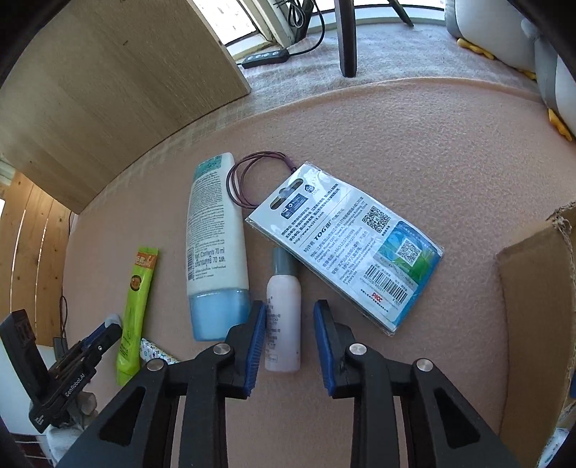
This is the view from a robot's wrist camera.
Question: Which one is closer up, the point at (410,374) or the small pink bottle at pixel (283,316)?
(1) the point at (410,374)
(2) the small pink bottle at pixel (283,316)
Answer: (1)

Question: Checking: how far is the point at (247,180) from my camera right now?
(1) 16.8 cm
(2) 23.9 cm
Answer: (1)

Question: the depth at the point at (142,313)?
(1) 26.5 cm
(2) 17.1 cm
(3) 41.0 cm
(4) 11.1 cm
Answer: (2)

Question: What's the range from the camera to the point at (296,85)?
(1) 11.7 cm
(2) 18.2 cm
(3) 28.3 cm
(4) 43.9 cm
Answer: (2)

